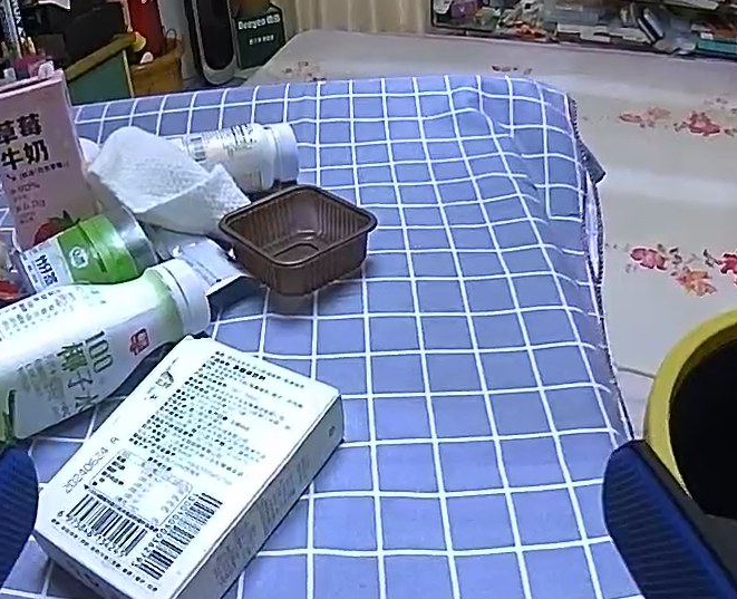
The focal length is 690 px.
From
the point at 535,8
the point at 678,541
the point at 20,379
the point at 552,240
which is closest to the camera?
the point at 678,541

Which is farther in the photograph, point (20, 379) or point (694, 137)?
point (694, 137)

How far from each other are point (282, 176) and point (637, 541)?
1.249 feet

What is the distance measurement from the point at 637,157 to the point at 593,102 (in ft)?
1.170

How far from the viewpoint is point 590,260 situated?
0.465m

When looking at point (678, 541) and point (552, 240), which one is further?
point (552, 240)

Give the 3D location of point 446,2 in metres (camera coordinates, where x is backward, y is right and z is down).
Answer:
(-2.490, 0.318, -1.149)

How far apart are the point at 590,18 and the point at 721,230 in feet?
4.386

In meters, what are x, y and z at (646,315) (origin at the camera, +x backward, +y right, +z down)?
(-1.126, 0.483, 0.031)

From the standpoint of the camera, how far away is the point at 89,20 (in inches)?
77.50

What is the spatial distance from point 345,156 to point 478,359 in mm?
219

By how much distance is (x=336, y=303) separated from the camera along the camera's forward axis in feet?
1.172

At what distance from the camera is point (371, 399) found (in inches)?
11.97

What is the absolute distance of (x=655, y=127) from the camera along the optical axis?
1.719 metres

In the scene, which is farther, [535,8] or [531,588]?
[535,8]

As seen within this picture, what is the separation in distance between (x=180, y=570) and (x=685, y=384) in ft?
1.026

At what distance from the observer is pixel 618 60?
213.7 cm

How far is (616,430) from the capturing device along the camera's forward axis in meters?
0.285

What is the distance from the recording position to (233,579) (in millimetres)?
231

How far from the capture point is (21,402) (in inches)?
10.62

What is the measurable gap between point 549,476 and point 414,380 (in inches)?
3.09

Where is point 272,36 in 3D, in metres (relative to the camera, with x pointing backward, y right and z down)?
(-2.667, -0.387, -1.084)

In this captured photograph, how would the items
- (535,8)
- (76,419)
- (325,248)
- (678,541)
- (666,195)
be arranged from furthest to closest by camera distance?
(535,8)
(666,195)
(325,248)
(76,419)
(678,541)
